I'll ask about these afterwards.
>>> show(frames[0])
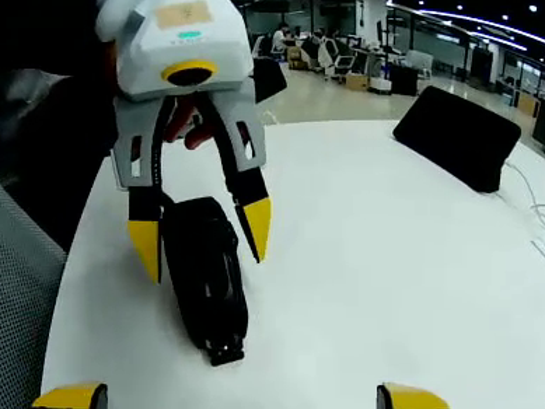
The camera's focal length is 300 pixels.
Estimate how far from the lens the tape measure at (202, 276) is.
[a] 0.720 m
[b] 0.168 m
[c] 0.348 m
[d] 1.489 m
[b]
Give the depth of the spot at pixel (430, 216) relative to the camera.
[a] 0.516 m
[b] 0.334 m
[b]
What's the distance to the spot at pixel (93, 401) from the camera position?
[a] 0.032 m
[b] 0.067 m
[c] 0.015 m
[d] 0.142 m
[b]
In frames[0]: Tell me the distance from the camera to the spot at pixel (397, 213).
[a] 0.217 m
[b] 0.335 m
[b]
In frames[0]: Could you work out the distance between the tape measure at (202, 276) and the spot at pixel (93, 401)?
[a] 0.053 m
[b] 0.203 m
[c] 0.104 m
[c]
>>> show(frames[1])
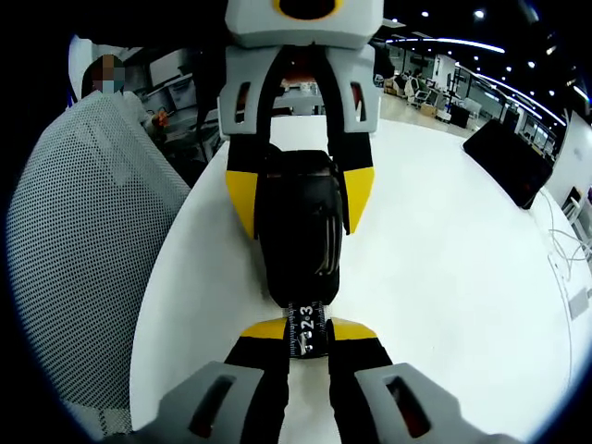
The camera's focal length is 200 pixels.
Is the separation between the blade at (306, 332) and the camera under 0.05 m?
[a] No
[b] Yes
[a]
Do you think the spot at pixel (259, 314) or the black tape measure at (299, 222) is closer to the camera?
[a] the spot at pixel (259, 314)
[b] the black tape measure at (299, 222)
[b]
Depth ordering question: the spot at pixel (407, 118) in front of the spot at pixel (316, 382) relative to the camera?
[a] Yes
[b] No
[b]
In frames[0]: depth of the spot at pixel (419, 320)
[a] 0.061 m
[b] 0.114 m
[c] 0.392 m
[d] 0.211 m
[d]
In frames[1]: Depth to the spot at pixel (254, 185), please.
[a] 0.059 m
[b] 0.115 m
[b]
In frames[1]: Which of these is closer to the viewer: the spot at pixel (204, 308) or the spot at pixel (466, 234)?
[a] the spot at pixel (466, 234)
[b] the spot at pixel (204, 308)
[b]
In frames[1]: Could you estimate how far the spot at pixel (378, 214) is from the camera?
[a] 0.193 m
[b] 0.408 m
[a]
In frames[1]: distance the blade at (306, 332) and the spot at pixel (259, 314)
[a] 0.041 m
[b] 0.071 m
[a]
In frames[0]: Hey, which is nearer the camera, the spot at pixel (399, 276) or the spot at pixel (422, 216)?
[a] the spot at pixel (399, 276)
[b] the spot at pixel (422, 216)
[a]
